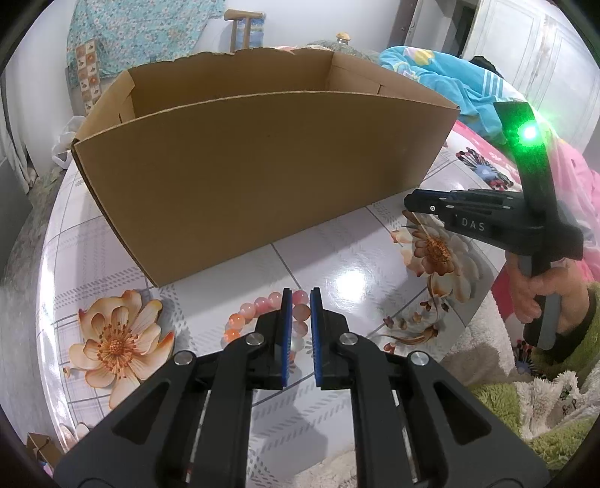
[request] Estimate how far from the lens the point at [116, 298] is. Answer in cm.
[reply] The depth is 12.1 centimeters.
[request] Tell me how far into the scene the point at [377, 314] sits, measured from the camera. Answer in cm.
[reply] It's 14.9 centimeters away.
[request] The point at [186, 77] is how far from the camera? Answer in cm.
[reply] Roughly 19.6 centimeters.
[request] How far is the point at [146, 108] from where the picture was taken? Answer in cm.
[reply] Around 19.4 centimeters.
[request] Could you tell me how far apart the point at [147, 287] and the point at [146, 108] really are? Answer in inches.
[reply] Estimated: 8.4 inches.
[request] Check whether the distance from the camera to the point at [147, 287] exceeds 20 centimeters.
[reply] No
